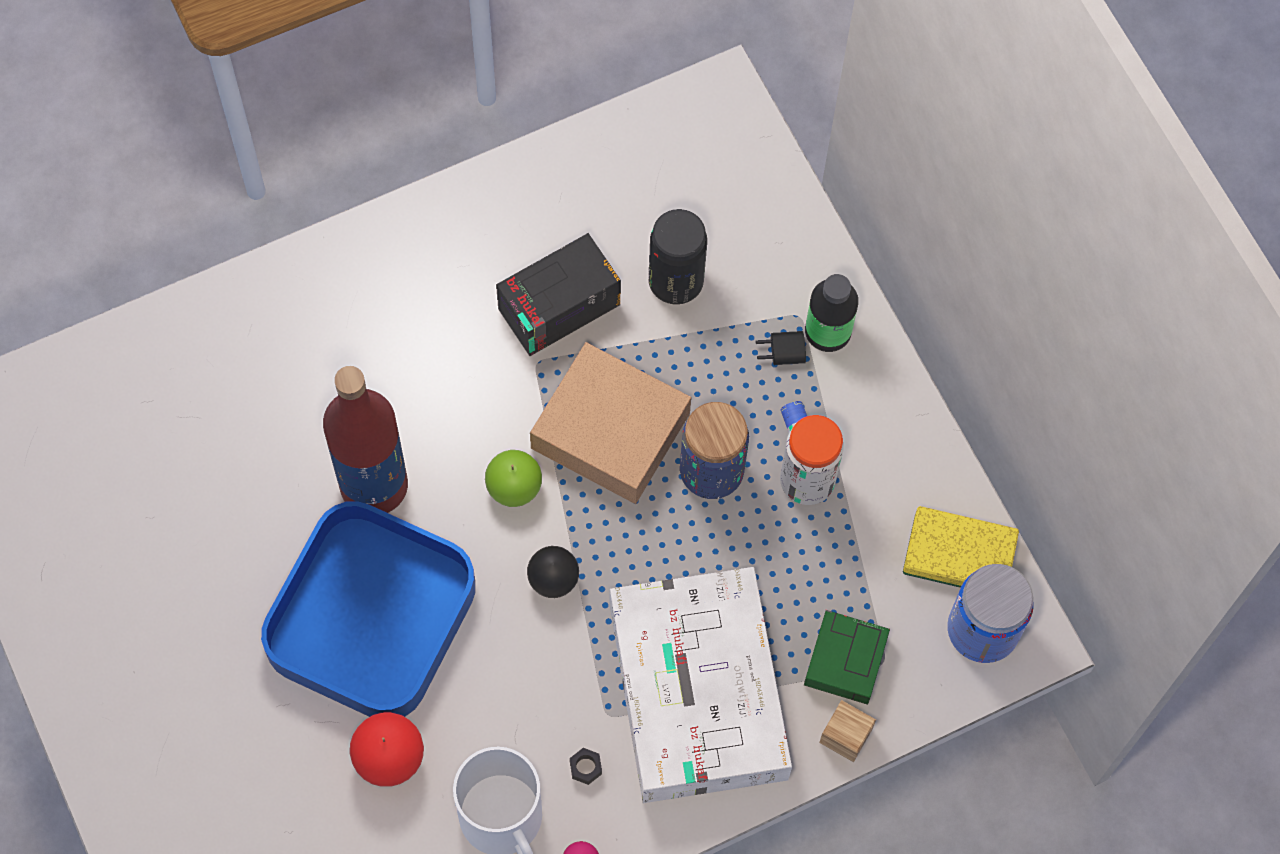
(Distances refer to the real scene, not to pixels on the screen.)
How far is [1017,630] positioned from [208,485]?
89.8cm

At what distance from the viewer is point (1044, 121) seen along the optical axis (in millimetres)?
2708

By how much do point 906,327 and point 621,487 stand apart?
793mm

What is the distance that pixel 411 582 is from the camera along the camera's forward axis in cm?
280.1

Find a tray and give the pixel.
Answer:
(369, 610)

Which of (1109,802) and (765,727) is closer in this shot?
(765,727)

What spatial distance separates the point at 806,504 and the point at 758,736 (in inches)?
11.34

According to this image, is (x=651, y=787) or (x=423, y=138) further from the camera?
(x=423, y=138)

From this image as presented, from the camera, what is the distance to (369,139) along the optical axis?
12.814 ft

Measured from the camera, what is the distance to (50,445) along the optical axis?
2.857 m

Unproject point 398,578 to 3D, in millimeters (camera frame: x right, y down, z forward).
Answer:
(-263, 165, 2803)

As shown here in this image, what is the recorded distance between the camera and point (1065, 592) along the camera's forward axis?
3.313m

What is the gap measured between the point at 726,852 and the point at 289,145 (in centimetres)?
126.1

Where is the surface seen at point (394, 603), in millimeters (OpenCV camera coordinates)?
(-267, 192, 2792)

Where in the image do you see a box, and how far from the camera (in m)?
(846,657), 2.749 m

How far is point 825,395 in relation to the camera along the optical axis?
9.491 feet

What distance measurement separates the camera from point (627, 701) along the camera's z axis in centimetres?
272.1

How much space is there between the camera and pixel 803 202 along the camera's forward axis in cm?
298.1

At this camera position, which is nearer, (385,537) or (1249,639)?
(385,537)
